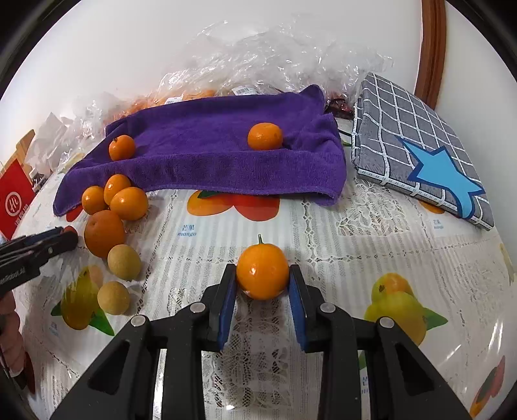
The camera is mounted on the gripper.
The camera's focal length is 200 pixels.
To get to the purple towel at pixel (191, 145), which way along the depth axis does the orange at pixel (262, 267) move, closer to the camera or farther from it?
farther
Is the width of the orange at pixel (262, 267) under 5.1 centimeters? (Y/N)
Y
To place the orange at pixel (262, 267) at the purple towel at pixel (191, 145), would a person move it down or up in the picture?
up
